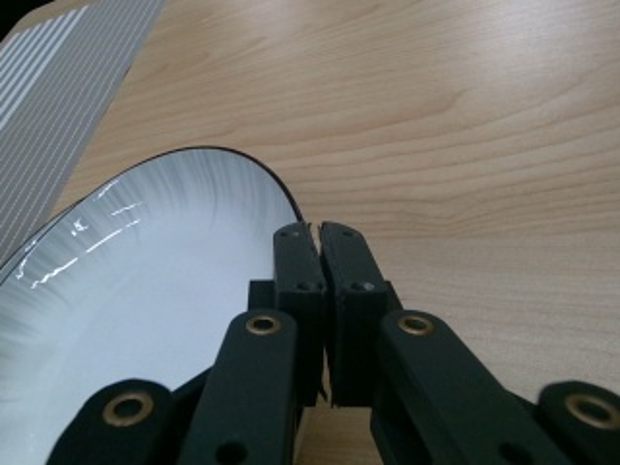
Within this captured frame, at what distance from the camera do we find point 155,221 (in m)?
0.199

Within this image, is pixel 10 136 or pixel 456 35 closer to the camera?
pixel 456 35

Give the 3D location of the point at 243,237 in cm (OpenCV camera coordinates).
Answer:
(-2.9, 0.2, 17.7)

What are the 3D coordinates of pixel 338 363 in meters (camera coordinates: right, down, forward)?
(0.005, 0.024, 0.079)

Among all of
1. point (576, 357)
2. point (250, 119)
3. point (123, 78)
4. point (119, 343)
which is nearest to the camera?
point (576, 357)

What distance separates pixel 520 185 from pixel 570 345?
0.218ft

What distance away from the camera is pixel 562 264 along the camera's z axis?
0.506ft

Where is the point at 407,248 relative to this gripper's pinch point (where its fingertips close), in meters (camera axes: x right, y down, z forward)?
(0.039, 0.000, 0.065)

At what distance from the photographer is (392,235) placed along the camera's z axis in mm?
184

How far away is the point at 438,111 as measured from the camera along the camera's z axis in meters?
0.213

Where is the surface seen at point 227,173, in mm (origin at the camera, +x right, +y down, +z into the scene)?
(-36, -26, 181)

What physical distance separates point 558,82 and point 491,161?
52 millimetres

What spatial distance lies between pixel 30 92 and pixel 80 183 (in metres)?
0.215

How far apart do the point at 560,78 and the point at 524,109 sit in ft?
0.075

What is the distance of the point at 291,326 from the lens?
0.232 ft

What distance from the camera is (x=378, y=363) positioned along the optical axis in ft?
0.251

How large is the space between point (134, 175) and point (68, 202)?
0.404ft

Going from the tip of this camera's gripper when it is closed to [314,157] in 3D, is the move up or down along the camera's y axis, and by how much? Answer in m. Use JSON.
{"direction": "up", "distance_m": 0.046}

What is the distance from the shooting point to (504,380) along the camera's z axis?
0.462 feet

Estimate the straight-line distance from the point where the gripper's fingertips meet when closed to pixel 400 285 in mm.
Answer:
69

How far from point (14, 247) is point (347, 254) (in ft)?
0.937

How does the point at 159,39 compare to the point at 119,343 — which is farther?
the point at 159,39

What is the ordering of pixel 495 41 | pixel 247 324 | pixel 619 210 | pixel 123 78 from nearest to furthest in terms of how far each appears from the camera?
pixel 247 324 → pixel 619 210 → pixel 495 41 → pixel 123 78

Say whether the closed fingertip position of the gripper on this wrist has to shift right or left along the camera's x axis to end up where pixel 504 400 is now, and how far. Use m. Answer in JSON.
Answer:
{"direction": "right", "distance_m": 0.025}

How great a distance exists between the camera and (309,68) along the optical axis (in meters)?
0.269

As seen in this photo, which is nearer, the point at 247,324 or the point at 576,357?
the point at 247,324

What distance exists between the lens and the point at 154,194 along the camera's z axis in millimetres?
197
